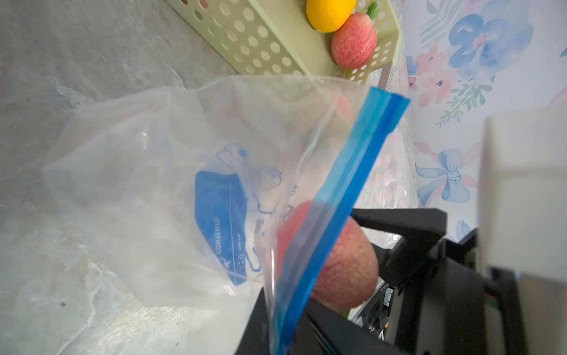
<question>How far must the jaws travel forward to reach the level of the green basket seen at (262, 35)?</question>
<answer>132 millimetres</answer>
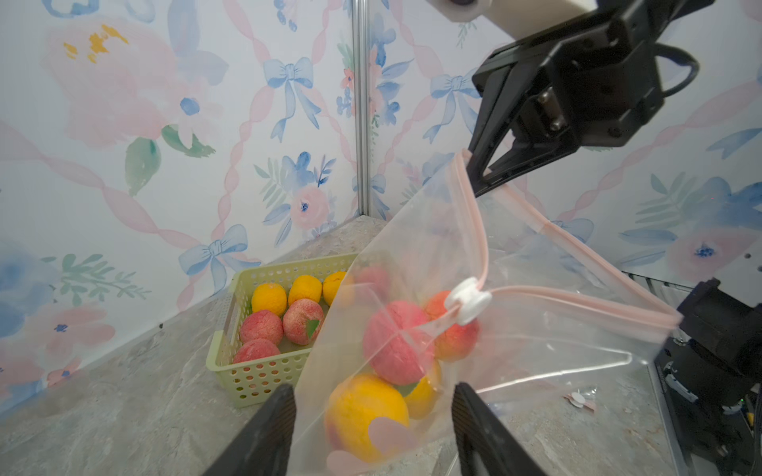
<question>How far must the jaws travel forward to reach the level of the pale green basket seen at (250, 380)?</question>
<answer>161 millimetres</answer>
